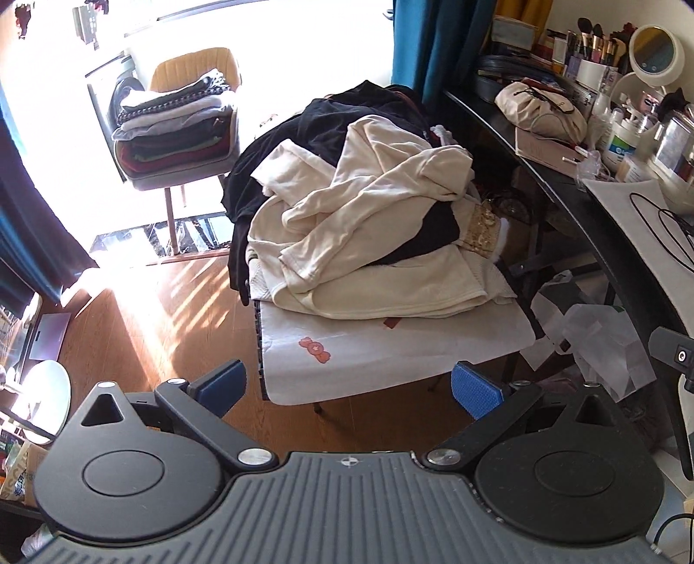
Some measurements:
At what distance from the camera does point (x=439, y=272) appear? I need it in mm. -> 597 millimeters
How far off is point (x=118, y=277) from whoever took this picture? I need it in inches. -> 49.0 inches
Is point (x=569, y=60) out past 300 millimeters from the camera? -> yep
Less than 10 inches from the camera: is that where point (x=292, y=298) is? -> nope
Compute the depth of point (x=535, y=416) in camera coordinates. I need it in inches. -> 3.1 inches
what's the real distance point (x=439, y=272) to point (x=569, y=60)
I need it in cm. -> 86.0 centimeters
